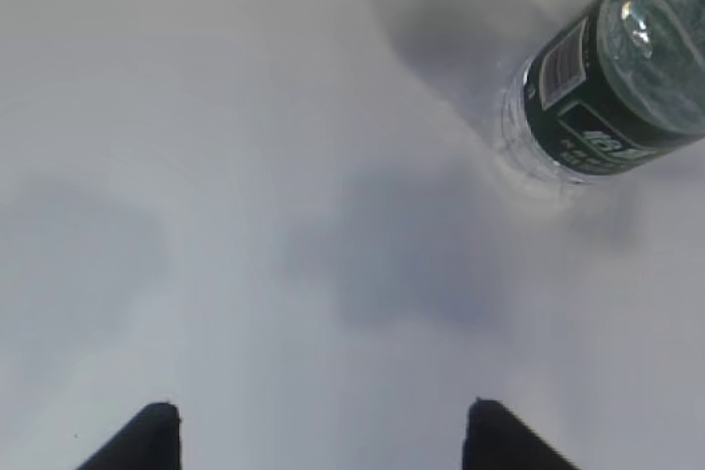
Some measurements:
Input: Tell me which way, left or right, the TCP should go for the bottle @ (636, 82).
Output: The bottle @ (636, 82)? right.
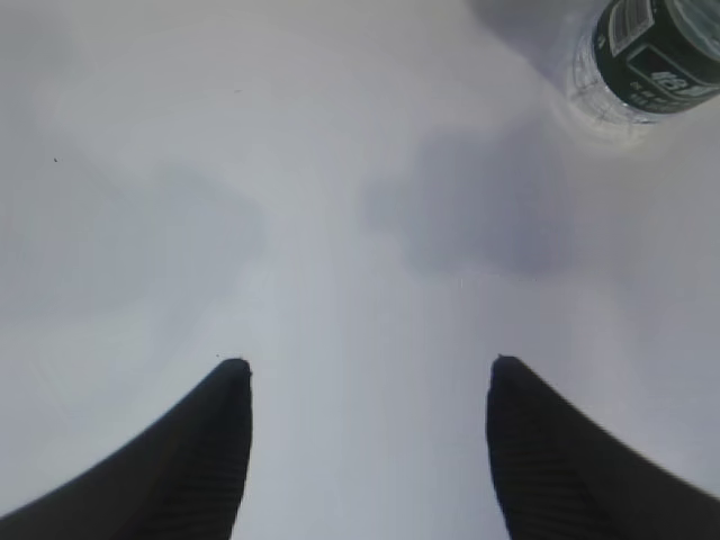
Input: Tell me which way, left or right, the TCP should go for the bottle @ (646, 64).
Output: The bottle @ (646, 64)? right.
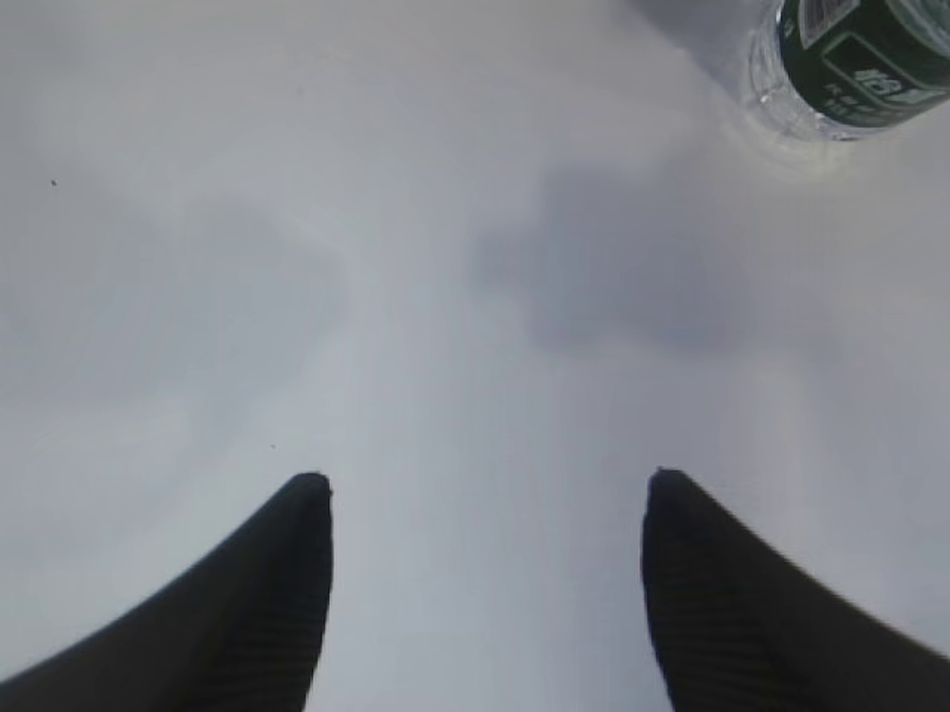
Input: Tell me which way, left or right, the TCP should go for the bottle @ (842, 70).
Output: The bottle @ (842, 70)? right.
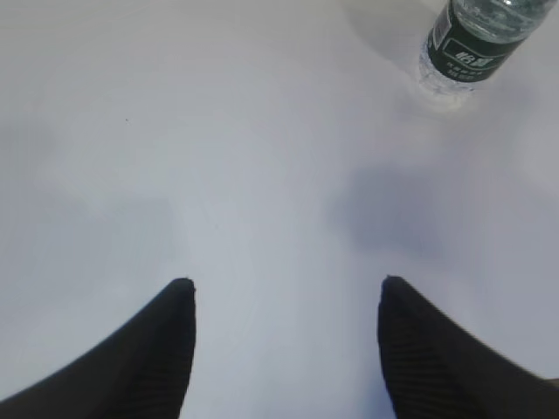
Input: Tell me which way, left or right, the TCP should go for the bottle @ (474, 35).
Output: The bottle @ (474, 35)? right.
